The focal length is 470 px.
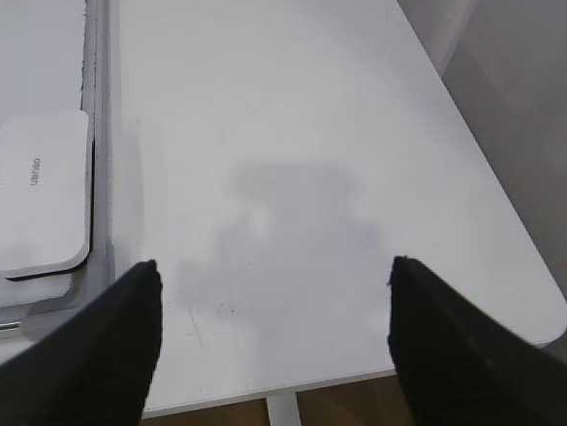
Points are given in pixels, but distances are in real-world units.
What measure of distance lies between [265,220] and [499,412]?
301 mm

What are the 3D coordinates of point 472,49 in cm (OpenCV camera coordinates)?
(22.3, -19.3, 56.0)

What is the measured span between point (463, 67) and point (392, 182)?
0.273 m

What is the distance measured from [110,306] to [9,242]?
24.3 centimetres

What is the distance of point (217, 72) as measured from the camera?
0.451m

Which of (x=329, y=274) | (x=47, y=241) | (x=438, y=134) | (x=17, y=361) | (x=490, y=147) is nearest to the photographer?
(x=17, y=361)

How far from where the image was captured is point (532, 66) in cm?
46.7

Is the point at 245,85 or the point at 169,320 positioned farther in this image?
the point at 245,85

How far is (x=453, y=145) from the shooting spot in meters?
0.429

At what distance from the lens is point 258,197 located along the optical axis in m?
0.377

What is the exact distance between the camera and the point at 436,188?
400 millimetres

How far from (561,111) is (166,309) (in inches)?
15.26

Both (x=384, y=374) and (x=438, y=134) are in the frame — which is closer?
(x=384, y=374)

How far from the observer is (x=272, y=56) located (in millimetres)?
472

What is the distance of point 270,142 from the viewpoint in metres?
0.410

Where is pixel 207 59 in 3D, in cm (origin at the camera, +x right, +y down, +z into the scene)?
(-7.4, -15.0, 45.9)

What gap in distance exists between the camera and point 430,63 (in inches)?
19.31

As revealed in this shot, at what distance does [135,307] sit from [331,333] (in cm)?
24.0

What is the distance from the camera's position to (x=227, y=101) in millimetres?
431

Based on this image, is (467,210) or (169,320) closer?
(169,320)

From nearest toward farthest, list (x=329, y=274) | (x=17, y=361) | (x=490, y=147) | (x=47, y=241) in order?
1. (x=17, y=361)
2. (x=47, y=241)
3. (x=329, y=274)
4. (x=490, y=147)

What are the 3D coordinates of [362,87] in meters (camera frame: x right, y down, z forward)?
(0.077, -0.122, 0.460)

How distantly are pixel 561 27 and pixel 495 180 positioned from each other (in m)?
0.154
